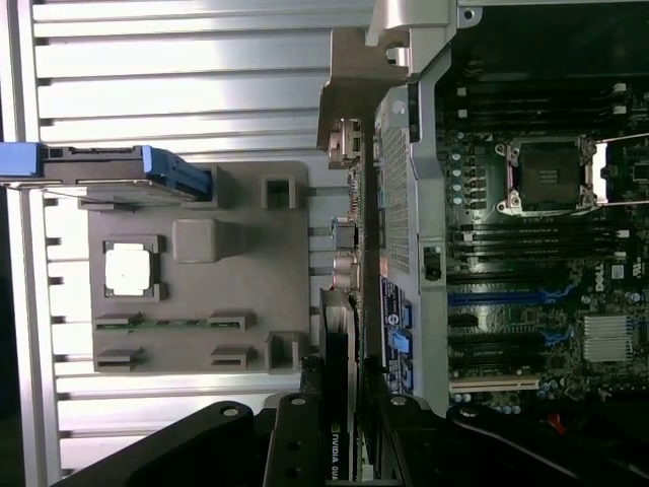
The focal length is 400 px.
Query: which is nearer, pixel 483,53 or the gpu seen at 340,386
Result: gpu seen at 340,386
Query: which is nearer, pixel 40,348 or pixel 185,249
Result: pixel 185,249
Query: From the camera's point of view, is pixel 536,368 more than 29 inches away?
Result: Nope
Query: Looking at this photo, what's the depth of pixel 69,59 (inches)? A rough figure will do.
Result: 16
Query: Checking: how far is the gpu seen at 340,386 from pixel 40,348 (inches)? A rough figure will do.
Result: 16
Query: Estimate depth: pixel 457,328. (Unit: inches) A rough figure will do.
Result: 15
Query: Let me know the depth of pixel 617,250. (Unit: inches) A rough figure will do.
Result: 15
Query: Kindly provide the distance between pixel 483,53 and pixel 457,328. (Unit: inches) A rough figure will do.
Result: 10
